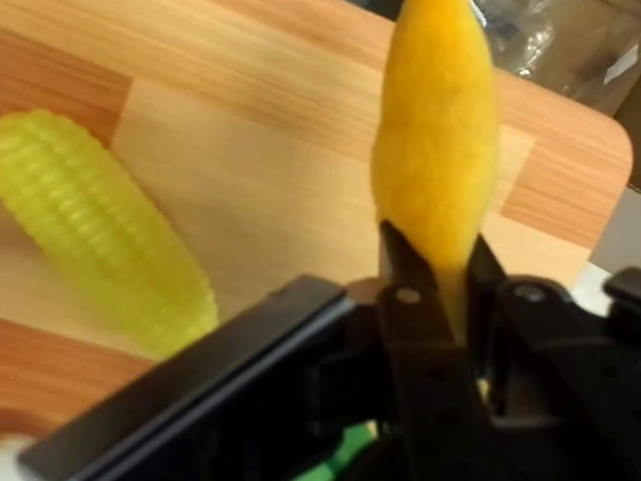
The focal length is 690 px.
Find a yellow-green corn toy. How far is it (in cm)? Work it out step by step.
Position in the image: (103, 231)
Endpoints: (54, 266), (144, 192)
Span in the image = √((144 - 54)² + (266 - 192)²) = 117 px
Real span ≈ 3.4 cm
Distance = focal length × real span / span in the image = 690 × 3.4 / 117 = 20.1 cm
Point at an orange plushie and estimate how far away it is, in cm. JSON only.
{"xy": [438, 104], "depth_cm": 15.1}
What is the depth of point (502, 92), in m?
0.236
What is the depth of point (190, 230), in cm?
23.6
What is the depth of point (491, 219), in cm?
24.8
